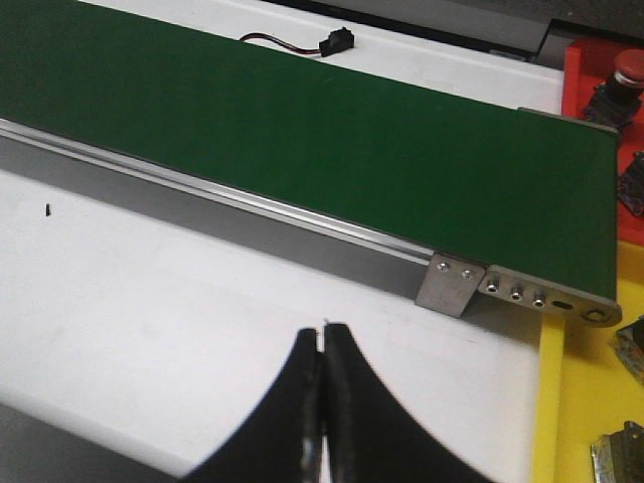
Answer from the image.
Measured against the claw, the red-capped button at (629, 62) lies right.
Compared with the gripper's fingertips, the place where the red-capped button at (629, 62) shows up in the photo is higher.
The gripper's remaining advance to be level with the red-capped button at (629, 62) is 342 millimeters.
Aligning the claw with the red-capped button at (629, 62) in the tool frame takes 253 millimeters to the right and 55 millimeters up.
